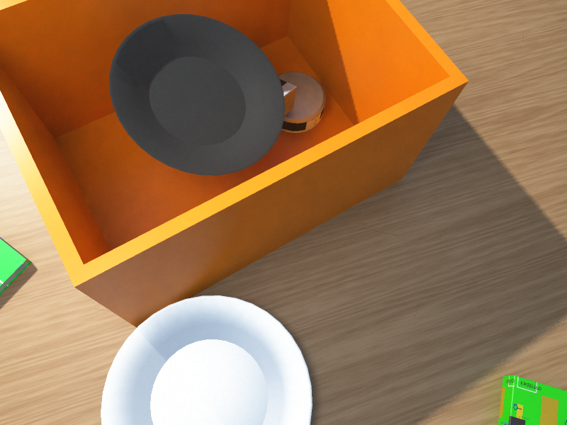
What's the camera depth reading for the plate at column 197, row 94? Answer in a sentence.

The plate at column 197, row 94 appears at a camera distance of 20.7 inches.

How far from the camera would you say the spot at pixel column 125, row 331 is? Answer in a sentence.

The camera is separated from the spot at pixel column 125, row 331 by 22.5 inches.

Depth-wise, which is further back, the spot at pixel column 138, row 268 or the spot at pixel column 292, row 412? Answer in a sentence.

Of the spot at pixel column 138, row 268 and the spot at pixel column 292, row 412, the camera is farther from the spot at pixel column 292, row 412.

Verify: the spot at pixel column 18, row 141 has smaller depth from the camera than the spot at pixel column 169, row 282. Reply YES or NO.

YES.

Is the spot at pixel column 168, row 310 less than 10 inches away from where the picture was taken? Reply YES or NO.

NO.

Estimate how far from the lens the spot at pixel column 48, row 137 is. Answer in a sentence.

The distance between the lens and the spot at pixel column 48, row 137 is 23.6 inches.

